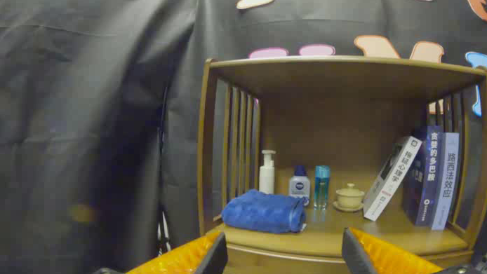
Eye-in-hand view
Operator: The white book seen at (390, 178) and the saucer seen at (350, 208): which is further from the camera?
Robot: the saucer
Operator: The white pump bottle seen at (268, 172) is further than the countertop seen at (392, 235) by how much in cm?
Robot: 28.9 cm
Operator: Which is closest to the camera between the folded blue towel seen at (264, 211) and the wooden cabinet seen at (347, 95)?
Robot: the folded blue towel
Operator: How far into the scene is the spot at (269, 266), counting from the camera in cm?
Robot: 34.7 cm
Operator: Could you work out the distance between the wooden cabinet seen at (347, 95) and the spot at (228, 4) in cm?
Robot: 74.7 cm
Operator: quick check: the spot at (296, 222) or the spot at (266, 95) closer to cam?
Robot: the spot at (296, 222)
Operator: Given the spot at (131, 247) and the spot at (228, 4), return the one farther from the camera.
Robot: the spot at (228, 4)
